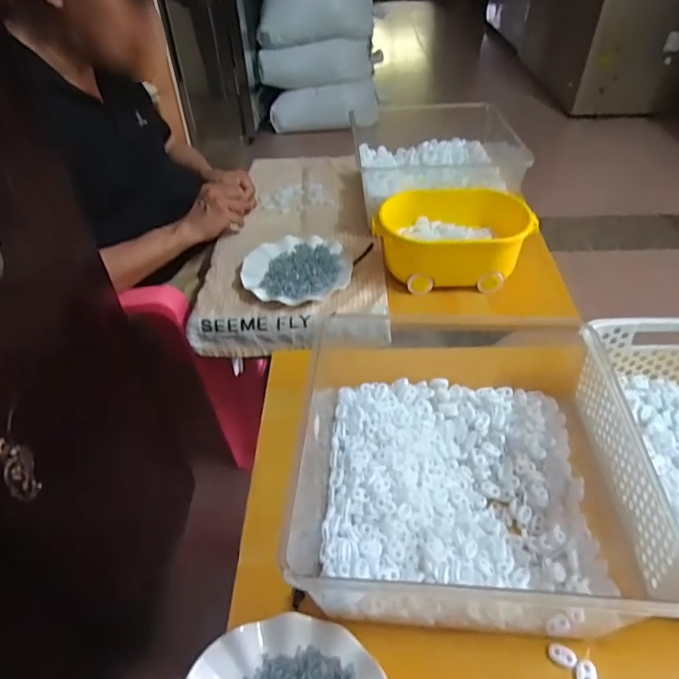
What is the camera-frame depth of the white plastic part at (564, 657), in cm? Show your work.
Edges: (547, 647), (576, 664)
True size parallel to the image plane ≈ 2.9 cm
Size in the image = sqrt((576 - 547)^2 + (664 - 647)^2) = 34 px
Focal length ≈ 510 px
Depth = focal length * true size / size in the image = 510 * 2.9 / 34 = 43.5 cm
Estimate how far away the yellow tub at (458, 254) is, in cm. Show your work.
Edges: (371, 231), (538, 227)
True size parallel to the image plane ≈ 27.8 cm
Size in the image = sqrt((538 - 371)^2 + (231 - 227)^2) = 167 px
Depth = focal length * true size / size in the image = 510 * 27.8 / 167 = 84.9 cm
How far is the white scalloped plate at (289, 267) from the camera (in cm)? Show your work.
Edges: (241, 284), (347, 258)
True size parallel to the image plane ≈ 18.5 cm
Size in the image = sqrt((347 - 241)^2 + (284 - 258)^2) = 109 px
Depth = focal length * true size / size in the image = 510 * 18.5 / 109 = 86.6 cm
